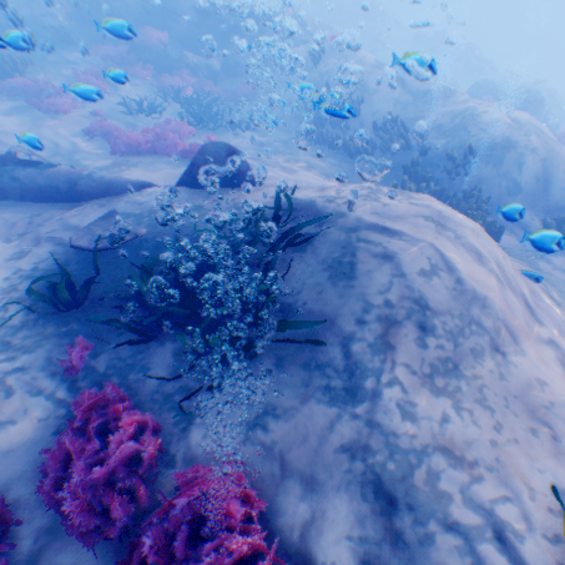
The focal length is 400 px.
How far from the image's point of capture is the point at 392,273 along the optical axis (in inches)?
196

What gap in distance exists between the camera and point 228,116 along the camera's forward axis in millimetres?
15809

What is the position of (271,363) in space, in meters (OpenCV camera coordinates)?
(-0.10, 0.91, 4.75)

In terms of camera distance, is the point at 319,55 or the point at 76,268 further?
the point at 319,55

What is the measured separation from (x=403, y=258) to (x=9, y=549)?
15.8 feet

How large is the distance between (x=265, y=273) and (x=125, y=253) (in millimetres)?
2704

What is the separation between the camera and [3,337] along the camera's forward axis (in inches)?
222

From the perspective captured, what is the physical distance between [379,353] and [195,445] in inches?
84.8

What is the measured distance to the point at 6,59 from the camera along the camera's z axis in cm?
1542

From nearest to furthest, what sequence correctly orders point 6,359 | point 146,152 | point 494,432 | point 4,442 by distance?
point 494,432 → point 4,442 → point 6,359 → point 146,152

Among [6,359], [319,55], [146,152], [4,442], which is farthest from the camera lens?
[319,55]

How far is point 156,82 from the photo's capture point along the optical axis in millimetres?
17674

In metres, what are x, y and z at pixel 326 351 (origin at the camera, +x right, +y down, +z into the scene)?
(0.53, 0.77, 4.64)

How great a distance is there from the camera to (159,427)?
4.50 m

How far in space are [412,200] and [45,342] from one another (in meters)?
5.59

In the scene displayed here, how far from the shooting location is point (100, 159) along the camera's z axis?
1221 centimetres

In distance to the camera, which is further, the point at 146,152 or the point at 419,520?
the point at 146,152

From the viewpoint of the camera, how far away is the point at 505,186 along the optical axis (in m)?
10.9

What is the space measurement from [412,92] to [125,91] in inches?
461

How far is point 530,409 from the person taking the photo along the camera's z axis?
168 inches

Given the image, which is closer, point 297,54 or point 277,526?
point 277,526

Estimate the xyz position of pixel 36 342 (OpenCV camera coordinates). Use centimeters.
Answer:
(-301, 70, 548)

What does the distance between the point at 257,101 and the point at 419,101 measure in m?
7.37
